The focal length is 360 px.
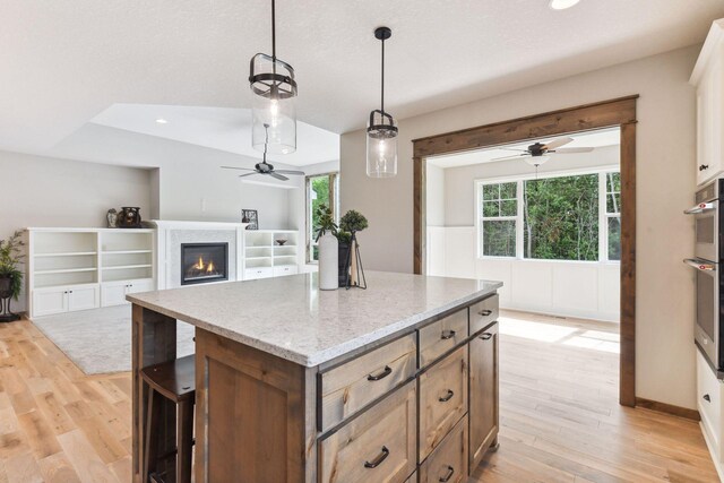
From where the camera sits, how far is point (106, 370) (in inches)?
127

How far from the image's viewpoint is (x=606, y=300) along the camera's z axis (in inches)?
199

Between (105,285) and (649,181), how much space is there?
726cm

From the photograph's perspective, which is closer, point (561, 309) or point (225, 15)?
point (225, 15)

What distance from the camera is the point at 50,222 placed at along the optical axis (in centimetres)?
578

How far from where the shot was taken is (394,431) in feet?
4.11

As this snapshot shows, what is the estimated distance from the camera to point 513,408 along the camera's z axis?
8.54 ft

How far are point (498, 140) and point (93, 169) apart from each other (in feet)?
21.6

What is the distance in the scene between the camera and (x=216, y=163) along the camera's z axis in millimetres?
7102

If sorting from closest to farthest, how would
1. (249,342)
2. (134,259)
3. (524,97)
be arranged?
1. (249,342)
2. (524,97)
3. (134,259)

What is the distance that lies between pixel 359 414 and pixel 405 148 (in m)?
3.31

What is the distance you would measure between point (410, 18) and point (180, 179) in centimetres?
581

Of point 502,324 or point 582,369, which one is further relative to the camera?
point 502,324

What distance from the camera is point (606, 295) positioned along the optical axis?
5066mm

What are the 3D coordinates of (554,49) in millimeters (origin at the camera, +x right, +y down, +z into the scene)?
(1346, -1342, 2482)

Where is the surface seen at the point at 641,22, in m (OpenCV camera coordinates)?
(1.71, -1.34, 2.17)

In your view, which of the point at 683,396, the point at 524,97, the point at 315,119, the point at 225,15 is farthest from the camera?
the point at 315,119

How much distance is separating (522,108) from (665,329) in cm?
205

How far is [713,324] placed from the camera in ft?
6.27

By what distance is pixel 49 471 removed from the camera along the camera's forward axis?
6.23 feet

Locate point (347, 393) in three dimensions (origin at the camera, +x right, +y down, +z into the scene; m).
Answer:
(-0.04, 0.44, 1.04)

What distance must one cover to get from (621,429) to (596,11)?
102 inches

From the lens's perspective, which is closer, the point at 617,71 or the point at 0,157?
the point at 617,71
